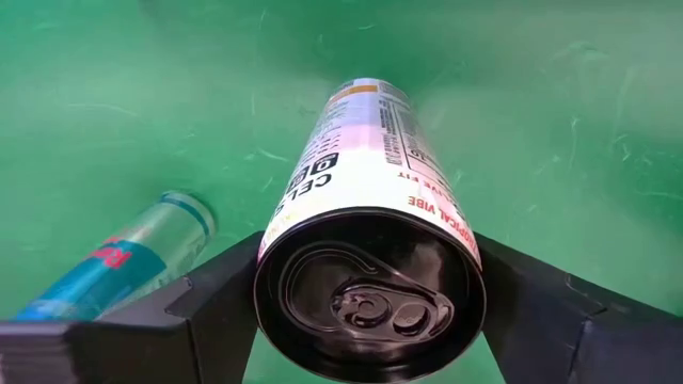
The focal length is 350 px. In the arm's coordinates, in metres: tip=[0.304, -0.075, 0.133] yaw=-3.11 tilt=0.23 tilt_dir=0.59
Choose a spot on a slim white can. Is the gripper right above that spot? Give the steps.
Slim white can: pixel (368, 225)
Where the gripper would land: (373, 251)
Offset right in the picture ≈ 0.001 m
Offset up in the picture ≈ 0.025 m
Picture right, in the arm's axes = (cos(yaw), sin(yaw)) = (cos(-3.11), sin(-3.11)) = (-1.000, -0.032)
Picture up, in the arm's axes = (-sin(yaw), cos(yaw)) = (0.032, -1.000)
Move = offset right × picture right + offset up × picture up = 0.001 × (-1.000, -0.032) + 0.025 × (0.032, -1.000) = (0.000, -0.025) m
New position = tip + move = (0.304, -0.075) + (0.000, -0.025) = (0.304, -0.100) m
Distance to move = √(0.000² + (-0.025)²) = 0.025 m
Lined up (within 0.02 m)? 0.025 ≥ 0.02, so no
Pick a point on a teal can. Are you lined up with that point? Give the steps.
Teal can: pixel (118, 261)
Where the gripper would land: (373, 251)
Offset right in the picture ≈ -0.147 m
Offset up in the picture ≈ -0.058 m
Picture right, in the arm's axes = (cos(yaw), sin(yaw)) = (cos(-3.11), sin(-3.11)) = (-1.000, -0.032)
Picture up, in the arm's axes = (-sin(yaw), cos(yaw)) = (0.032, -1.000)
Move = offset right × picture right + offset up × picture up = -0.147 × (-1.000, -0.032) + (-0.058) × (0.032, -1.000) = (0.145, 0.063) m
New position = tip + move = (0.304, -0.075) + (0.145, 0.063) = (0.449, -0.012) m
Distance to move = √(0.145² + 0.063²) = 0.158 m
Lined up (within 0.02 m)? 0.158 ≥ 0.02, so no
